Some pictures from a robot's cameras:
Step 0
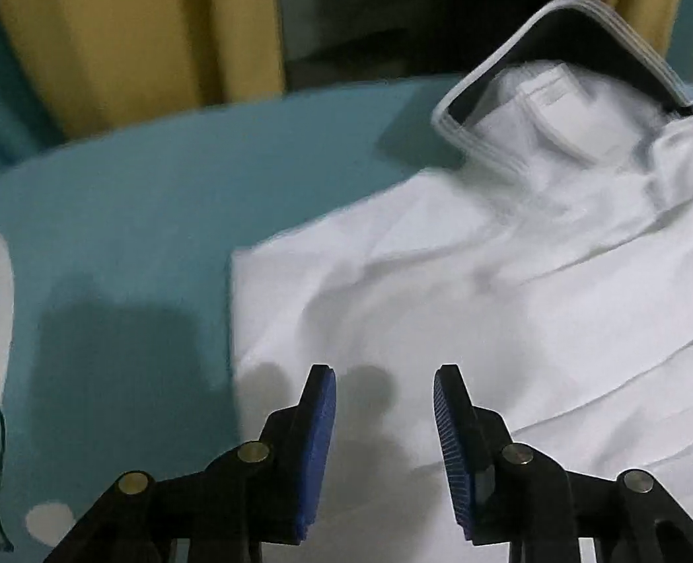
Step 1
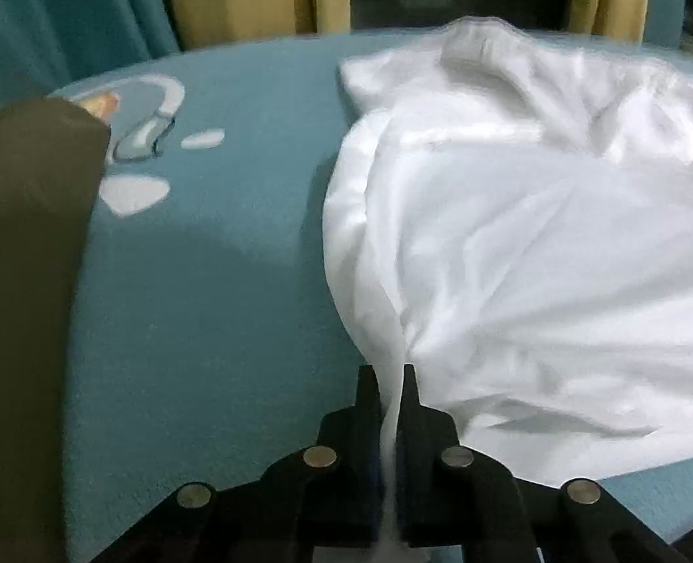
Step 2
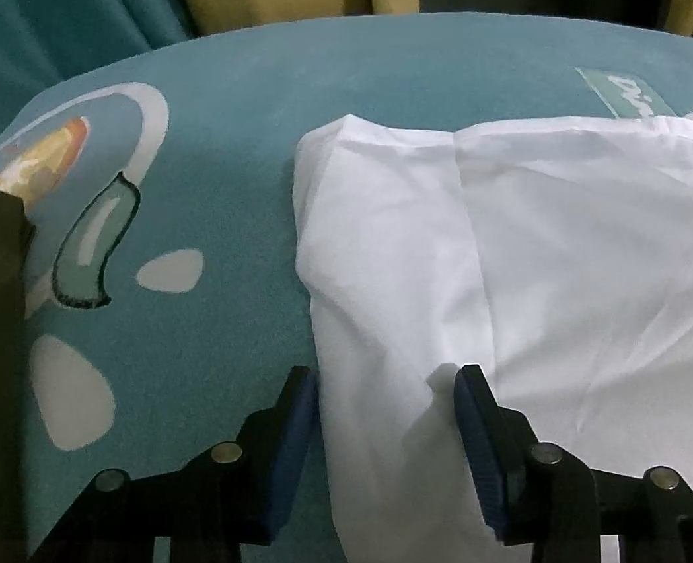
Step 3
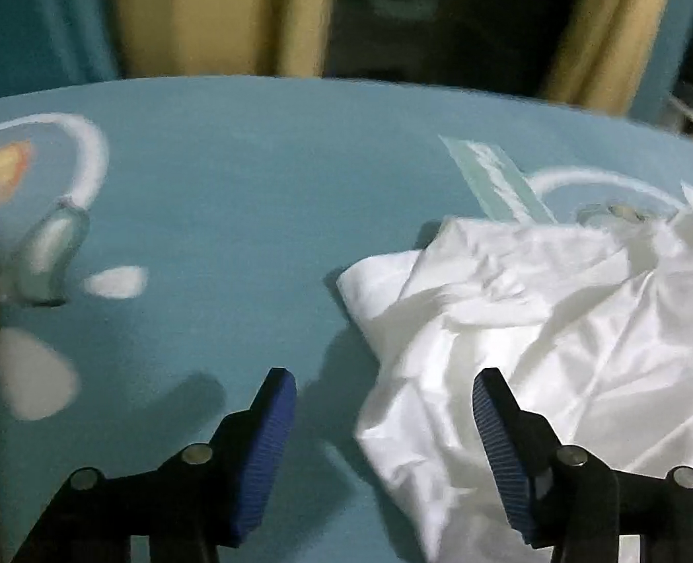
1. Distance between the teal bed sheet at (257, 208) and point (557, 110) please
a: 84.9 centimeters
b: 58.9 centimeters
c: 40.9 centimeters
c
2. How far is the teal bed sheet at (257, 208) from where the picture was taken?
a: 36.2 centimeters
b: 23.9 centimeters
b
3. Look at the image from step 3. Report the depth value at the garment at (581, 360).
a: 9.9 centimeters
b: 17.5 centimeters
b
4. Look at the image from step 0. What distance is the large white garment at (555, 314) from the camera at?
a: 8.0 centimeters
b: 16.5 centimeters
b
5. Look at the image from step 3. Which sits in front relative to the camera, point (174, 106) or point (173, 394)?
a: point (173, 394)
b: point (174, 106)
a
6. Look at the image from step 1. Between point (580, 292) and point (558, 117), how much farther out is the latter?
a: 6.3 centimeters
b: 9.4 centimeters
b
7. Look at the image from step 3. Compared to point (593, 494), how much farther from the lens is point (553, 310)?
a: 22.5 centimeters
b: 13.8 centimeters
b
